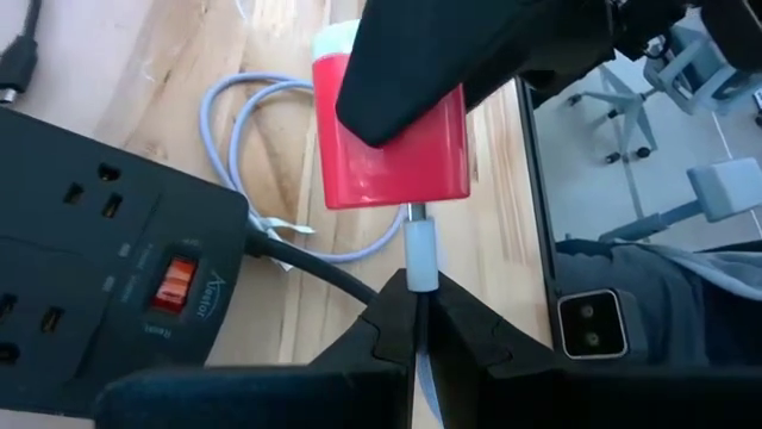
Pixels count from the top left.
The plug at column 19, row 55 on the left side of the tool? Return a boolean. True
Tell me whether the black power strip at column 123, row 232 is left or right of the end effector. Left.
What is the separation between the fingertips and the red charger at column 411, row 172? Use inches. 1.7 in.
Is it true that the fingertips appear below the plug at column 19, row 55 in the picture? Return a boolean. True.
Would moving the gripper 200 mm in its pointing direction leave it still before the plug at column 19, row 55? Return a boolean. False
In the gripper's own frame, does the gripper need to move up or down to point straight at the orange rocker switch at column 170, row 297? Down.
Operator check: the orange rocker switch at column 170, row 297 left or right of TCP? Left.
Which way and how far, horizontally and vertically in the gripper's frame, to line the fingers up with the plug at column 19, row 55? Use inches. Left 6.8 in, up 2.6 in.
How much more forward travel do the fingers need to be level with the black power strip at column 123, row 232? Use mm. 38 mm.
